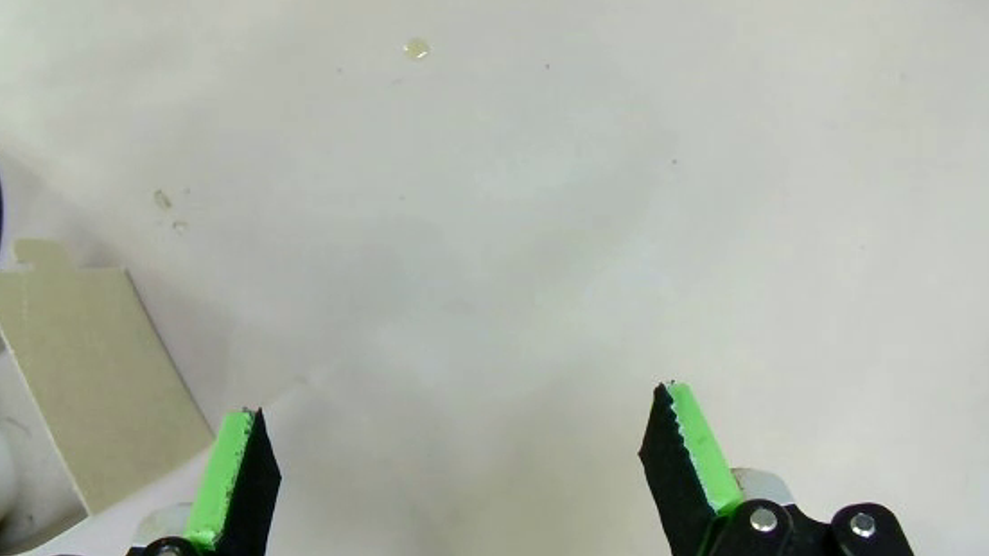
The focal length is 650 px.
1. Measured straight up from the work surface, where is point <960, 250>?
0 millimetres.
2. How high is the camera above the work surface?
236 millimetres.
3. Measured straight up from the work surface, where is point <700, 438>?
116 millimetres.
